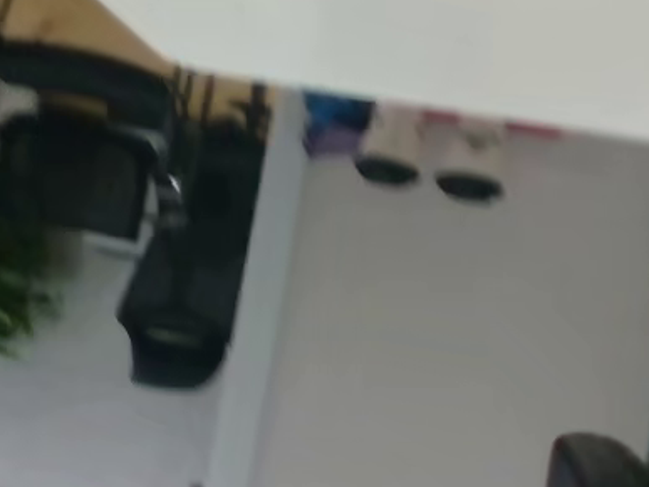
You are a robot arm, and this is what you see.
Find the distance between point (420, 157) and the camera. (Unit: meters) 1.45 metres
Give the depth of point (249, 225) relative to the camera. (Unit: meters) 3.53 metres
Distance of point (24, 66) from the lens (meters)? 2.80 metres
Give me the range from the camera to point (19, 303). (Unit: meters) 5.49 metres
